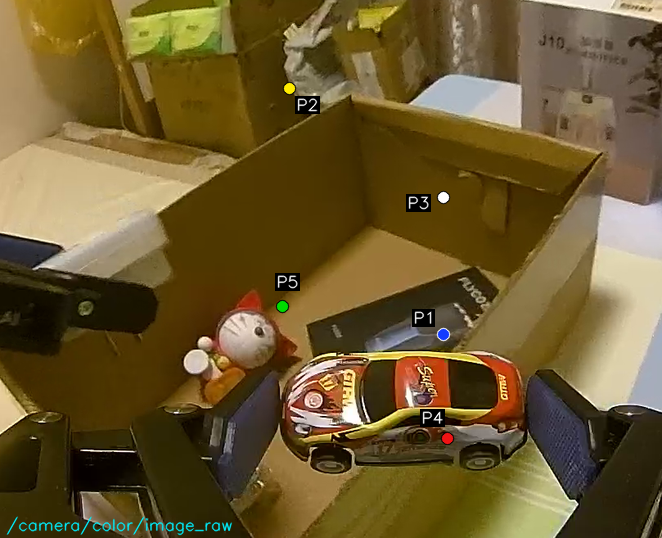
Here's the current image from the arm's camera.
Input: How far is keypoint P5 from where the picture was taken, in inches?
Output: 19.0 inches
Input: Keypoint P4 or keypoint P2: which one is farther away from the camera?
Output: Keypoint P2
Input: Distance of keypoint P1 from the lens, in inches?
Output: 14.6 inches
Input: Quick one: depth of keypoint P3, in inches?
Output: 18.3 inches
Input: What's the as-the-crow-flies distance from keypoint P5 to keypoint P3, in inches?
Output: 6.0 inches
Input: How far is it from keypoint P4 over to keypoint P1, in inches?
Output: 9.7 inches
